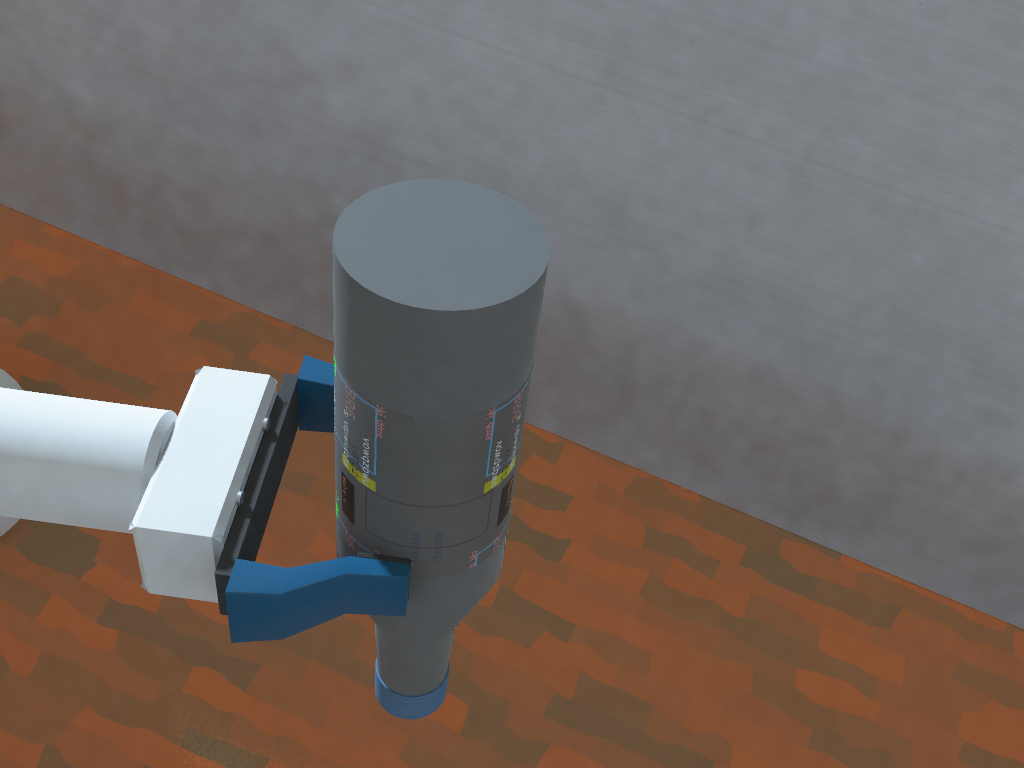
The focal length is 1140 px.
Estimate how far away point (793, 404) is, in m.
0.840
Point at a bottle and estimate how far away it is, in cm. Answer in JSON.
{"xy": [431, 404], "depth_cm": 31.6}
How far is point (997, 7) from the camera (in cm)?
50.8
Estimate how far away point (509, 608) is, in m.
0.668
